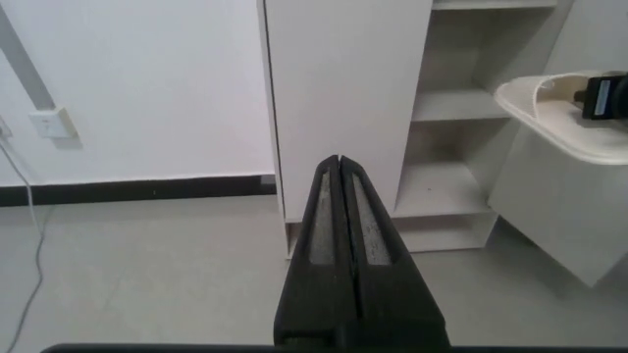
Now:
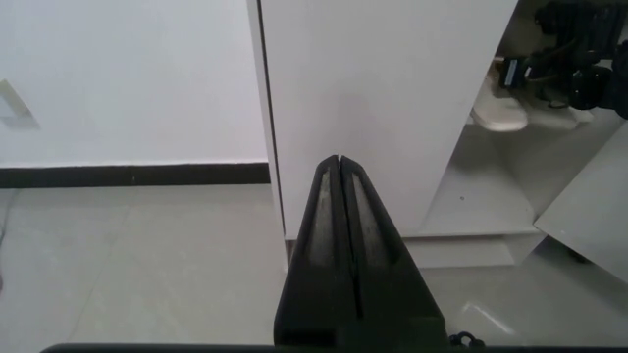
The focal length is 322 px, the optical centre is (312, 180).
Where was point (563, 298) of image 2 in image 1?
[518, 271]
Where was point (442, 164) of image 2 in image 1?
[400, 151]
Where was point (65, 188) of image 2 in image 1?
[94, 203]
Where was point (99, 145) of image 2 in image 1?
[129, 162]
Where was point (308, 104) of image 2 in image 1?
[301, 104]
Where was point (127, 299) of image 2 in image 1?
[150, 286]
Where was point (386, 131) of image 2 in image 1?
[356, 124]
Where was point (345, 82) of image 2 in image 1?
[325, 88]
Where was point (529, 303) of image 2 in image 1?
[490, 276]
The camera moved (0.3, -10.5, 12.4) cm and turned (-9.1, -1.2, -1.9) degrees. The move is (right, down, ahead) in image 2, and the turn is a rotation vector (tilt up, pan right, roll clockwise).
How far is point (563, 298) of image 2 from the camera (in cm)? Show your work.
Match in image 1: (518, 271)
Lens distortion: small
With the camera's turn undone = (518, 271) rotated by (9.1, 1.2, 1.9) degrees = (518, 225)
Disparity in y = 225 - 298 = -73 px
Pixels from centre = 225 - 180 = 45 px
Depth = (focal length * move down - pixels from centre * move ahead) / disparity = (322 * (-10.5) - 45 * 12.4) / (-73) = (-3381 - 558) / (-73) = -3939 / (-73) = 54.0 cm
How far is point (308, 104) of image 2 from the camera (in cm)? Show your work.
Match in image 1: (301, 104)
Lens distortion: small
With the camera's turn undone = (301, 104) rotated by (9.1, 1.2, 1.9) degrees = (311, 47)
Disparity in y = 47 - 104 = -57 px
Pixels from centre = 47 - 180 = -133 px
Depth = (focal length * move down - pixels from centre * move ahead) / disparity = (322 * (-10.5) - (-133) * 12.4) / (-57) = (-3381 - (-1649.2)) / (-57) = -1731.8 / (-57) = 30.4 cm
